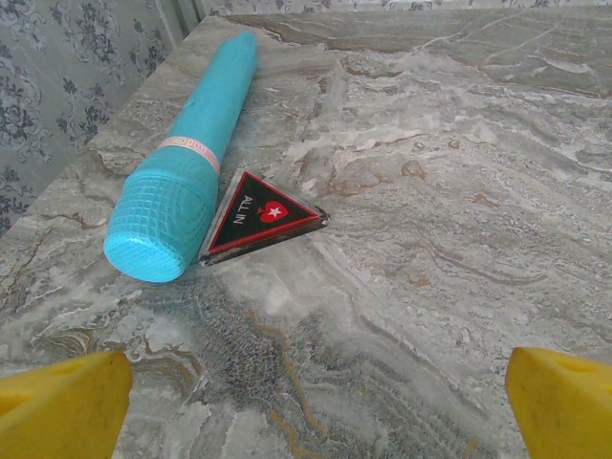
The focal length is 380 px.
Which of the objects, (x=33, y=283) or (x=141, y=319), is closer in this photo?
(x=141, y=319)

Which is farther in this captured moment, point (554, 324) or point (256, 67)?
point (256, 67)

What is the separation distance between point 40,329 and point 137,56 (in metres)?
0.32

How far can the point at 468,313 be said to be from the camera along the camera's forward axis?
160mm

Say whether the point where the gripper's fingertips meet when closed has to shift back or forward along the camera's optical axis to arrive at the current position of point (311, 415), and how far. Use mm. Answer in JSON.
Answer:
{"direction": "forward", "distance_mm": 49}

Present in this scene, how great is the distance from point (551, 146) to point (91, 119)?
1.216 ft

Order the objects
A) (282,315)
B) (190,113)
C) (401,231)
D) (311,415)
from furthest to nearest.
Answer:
(190,113) > (401,231) > (282,315) > (311,415)

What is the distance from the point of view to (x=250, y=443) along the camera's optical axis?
0.14 metres

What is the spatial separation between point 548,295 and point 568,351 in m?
0.03

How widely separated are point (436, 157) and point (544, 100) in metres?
0.09

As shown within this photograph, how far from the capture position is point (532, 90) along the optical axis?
0.25m

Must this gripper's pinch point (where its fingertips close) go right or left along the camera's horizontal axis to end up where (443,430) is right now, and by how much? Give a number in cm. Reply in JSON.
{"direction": "right", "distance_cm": 4.6}

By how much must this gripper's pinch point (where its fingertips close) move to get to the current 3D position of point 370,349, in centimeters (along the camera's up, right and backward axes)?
(-1.4, 2.3, -6.2)

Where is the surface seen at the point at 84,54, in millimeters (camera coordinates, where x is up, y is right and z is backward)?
(157, -201, -330)

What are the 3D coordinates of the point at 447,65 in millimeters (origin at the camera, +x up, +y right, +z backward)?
(126, 105, -286)

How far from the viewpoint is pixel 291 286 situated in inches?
7.04

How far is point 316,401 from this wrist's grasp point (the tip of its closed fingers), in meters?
0.06

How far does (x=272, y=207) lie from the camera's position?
0.20 metres

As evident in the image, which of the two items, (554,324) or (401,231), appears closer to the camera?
(554,324)

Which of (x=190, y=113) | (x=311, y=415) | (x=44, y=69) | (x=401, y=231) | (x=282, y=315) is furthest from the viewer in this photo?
(x=44, y=69)

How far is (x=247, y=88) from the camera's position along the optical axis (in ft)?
0.90

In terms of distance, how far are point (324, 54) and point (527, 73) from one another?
0.16 metres

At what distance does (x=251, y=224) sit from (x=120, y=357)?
11.3 centimetres

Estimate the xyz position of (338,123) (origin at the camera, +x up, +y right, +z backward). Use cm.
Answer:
(7.2, 1.9, -25.5)

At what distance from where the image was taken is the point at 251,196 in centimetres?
20.9

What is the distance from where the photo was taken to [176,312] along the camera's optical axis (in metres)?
0.18

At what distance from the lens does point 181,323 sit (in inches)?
6.83
